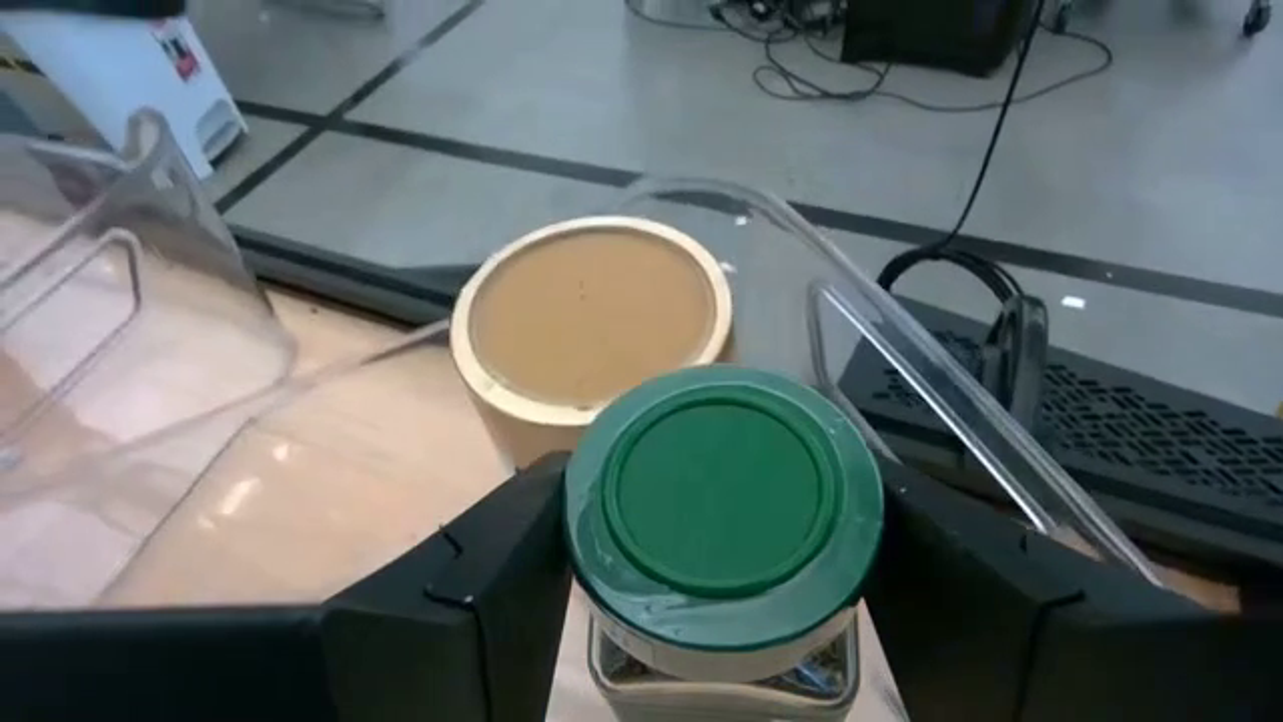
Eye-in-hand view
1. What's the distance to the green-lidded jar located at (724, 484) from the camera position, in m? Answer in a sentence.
Measured from the camera, the green-lidded jar located at (724, 484) is 0.086 metres away.
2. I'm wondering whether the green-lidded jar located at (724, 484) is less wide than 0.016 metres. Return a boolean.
False
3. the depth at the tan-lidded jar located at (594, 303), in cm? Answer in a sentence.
The tan-lidded jar located at (594, 303) sits 13.4 centimetres from the camera.
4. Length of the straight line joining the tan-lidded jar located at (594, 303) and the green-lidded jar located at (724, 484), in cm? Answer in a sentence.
From the tan-lidded jar located at (594, 303) to the green-lidded jar located at (724, 484) it is 6.0 centimetres.
